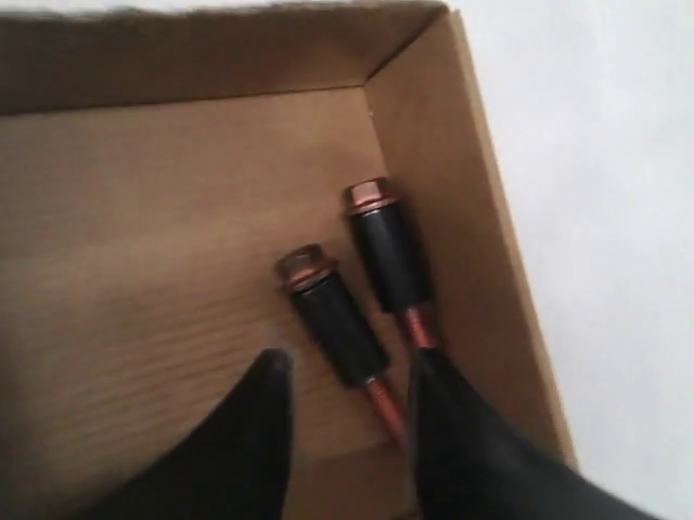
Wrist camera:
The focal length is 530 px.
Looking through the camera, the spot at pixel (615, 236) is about 267mm away.
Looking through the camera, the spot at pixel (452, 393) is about 93mm away.
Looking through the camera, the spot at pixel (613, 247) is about 266mm away.
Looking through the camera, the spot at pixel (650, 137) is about 277mm away.
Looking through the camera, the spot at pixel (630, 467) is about 253mm away.
